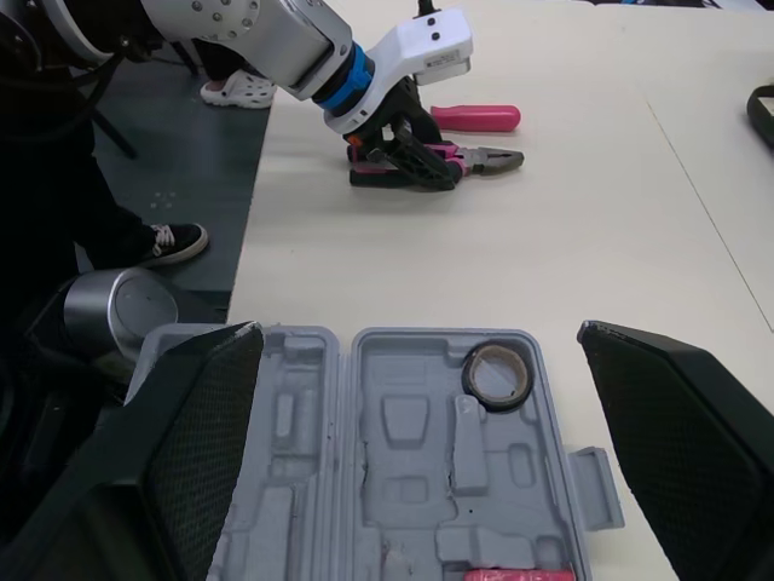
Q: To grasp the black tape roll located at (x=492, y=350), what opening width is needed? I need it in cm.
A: 4.4 centimetres
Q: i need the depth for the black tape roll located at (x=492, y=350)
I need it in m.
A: 0.303 metres
